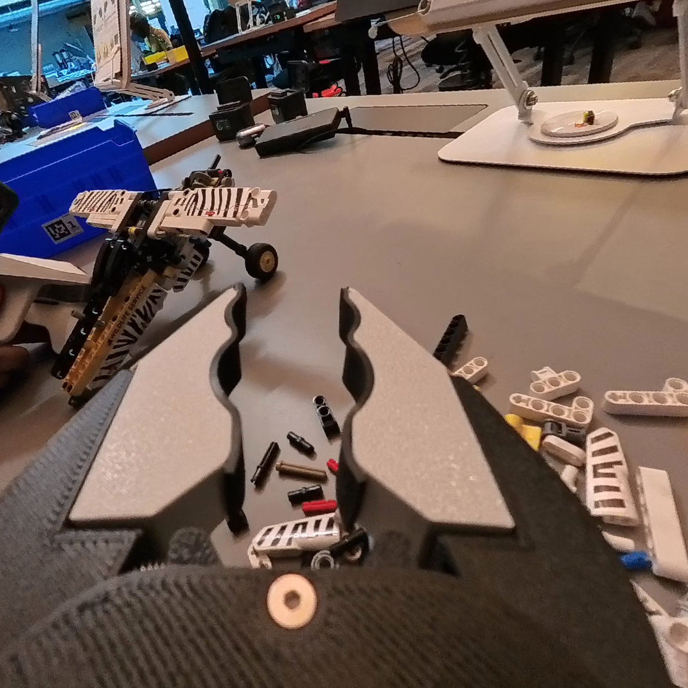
Comparing the surface at x=71, y=621 with the surface at x=256, y=417, the nearer to the camera is the surface at x=71, y=621.
By my estimate, the surface at x=480, y=128 is 48.5 cm from the camera.
distance from the surface at x=71, y=621 to the surface at x=480, y=128 is roughly 55.8 cm
Looking through the camera, the surface at x=88, y=317 is about 26.0 cm away.
The surface at x=299, y=328 appears at a camera distance of 28.3 cm.
